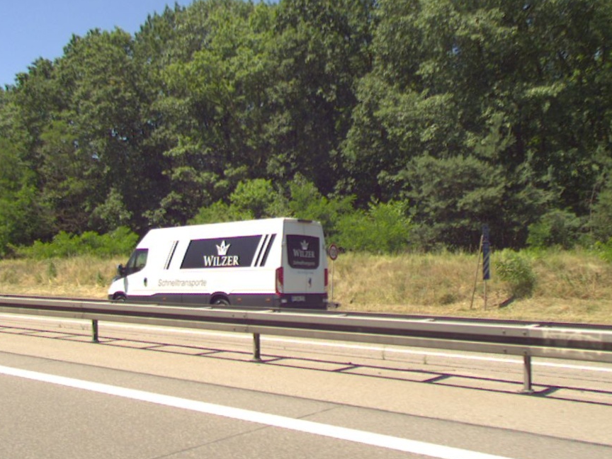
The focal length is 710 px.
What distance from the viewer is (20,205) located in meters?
67.2

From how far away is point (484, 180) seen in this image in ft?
129

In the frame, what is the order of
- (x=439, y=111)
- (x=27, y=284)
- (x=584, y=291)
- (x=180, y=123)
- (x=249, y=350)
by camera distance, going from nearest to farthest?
(x=249, y=350)
(x=584, y=291)
(x=439, y=111)
(x=27, y=284)
(x=180, y=123)

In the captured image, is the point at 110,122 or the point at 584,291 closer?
the point at 584,291

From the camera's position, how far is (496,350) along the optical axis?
775 centimetres

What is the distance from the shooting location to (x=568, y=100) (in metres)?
41.7

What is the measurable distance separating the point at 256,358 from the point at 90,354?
9.18 ft

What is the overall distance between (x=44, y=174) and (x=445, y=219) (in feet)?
147

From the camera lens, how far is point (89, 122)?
6247 cm

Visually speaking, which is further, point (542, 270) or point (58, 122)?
point (58, 122)

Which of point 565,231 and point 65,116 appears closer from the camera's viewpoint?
point 565,231

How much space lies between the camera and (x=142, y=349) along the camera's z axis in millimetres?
11861

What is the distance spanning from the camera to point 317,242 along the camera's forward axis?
1590 cm

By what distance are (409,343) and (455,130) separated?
1532 inches

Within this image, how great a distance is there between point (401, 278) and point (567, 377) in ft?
23.3

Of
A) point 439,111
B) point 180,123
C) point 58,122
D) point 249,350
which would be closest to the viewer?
point 249,350

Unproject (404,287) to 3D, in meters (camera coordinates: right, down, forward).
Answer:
(2.17, 1.27, 15.90)

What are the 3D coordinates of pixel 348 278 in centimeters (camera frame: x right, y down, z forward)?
(89, 102, 1522)

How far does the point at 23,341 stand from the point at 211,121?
190ft

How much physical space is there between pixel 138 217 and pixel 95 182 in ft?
54.3

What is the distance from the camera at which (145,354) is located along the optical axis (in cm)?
1116

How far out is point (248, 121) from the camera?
193 ft

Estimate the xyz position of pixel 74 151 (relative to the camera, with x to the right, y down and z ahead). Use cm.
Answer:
(-2216, -720, 6612)
